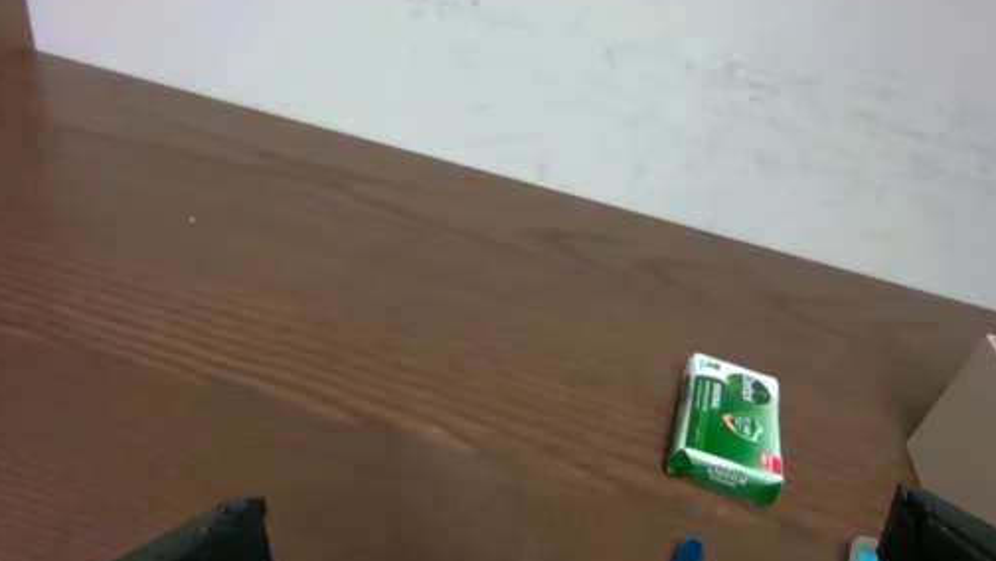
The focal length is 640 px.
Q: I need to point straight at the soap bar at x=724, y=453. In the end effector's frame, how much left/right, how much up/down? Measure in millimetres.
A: You'd move 82 mm right and 143 mm down.
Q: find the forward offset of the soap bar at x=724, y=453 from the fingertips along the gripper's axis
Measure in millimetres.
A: Around 190 mm forward.
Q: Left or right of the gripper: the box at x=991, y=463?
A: Going by the photo, right.
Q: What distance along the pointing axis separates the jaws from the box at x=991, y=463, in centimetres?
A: 18.5 cm more.
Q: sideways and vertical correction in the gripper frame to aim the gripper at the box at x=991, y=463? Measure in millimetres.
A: Shift 218 mm right and 146 mm down.
